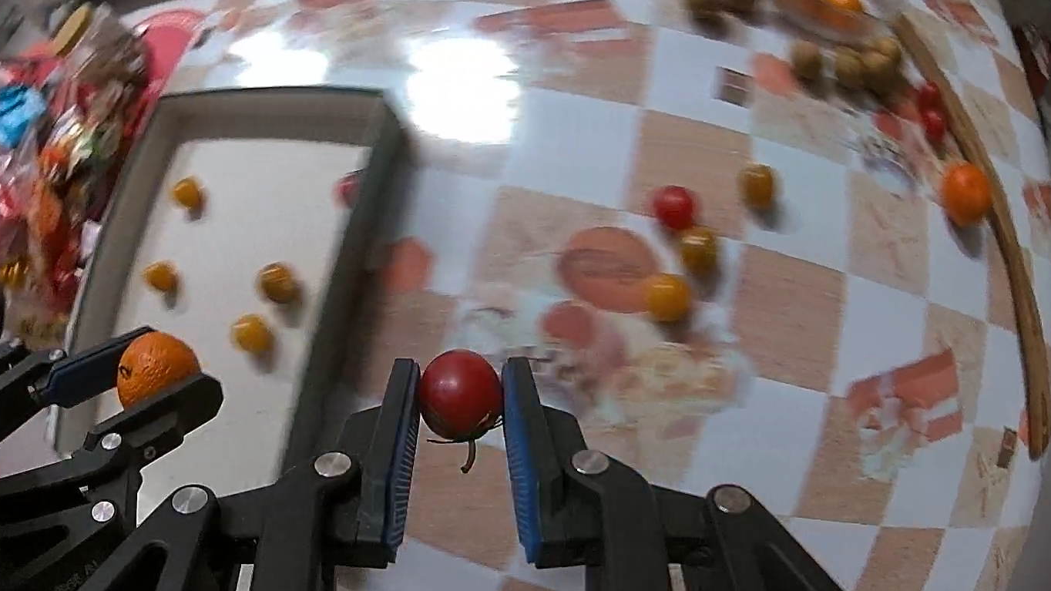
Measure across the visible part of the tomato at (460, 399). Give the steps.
True size: about 2.4 cm
Endpoints: (454, 350), (466, 442)
Size in the image = sqrt((466 - 454)^2 + (442 - 350)^2) = 93 px
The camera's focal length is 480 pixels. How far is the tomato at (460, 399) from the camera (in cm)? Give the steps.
Distance = focal length * true size / size in the image = 480 * 2.4 / 93 = 12.4 cm
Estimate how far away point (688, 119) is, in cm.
23.2
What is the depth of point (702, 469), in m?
0.18
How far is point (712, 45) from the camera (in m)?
0.24
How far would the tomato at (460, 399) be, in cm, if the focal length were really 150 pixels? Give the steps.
Distance = focal length * true size / size in the image = 150 * 2.4 / 93 = 3.9 cm
